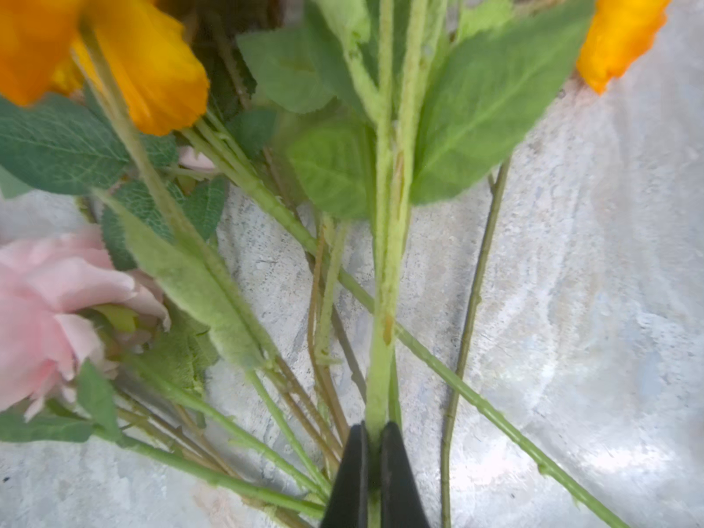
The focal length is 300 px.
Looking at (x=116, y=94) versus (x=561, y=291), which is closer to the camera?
(x=116, y=94)

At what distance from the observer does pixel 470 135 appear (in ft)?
0.25

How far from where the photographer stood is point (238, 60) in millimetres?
140

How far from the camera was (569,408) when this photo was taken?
0.13m

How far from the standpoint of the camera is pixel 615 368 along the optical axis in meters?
0.13

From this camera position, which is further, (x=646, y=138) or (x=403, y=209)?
(x=646, y=138)

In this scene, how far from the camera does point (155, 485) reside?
0.17m

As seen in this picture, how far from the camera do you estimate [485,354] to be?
141mm

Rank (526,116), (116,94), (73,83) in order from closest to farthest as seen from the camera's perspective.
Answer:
(526,116) < (116,94) < (73,83)

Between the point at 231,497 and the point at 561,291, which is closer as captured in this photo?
the point at 561,291

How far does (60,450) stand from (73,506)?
32 millimetres

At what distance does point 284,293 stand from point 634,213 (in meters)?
0.18

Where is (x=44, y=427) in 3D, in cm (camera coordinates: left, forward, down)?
(14.4, 14.7, 7.2)

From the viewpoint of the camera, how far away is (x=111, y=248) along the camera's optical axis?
0.433 ft

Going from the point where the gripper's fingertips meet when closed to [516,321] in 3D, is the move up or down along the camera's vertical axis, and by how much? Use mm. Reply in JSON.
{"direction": "up", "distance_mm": 26}

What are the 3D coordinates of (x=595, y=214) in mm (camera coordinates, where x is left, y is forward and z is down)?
(-117, 134, -22)

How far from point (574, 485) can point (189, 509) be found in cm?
20.5

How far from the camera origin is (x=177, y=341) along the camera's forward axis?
6.31 inches

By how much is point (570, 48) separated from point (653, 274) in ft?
0.40

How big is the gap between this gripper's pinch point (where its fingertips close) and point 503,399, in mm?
84

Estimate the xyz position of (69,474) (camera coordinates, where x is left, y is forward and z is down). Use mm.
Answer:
(168, 185, 118)

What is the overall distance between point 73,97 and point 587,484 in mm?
269

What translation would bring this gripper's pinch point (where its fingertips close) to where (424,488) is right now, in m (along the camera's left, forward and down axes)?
(-0.032, 0.053, 0.054)

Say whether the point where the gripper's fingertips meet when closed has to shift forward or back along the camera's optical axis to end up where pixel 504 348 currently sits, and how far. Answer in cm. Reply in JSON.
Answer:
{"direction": "forward", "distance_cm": 4.7}

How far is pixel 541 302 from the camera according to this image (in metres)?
0.14

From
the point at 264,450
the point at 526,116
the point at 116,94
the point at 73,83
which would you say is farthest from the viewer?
the point at 264,450
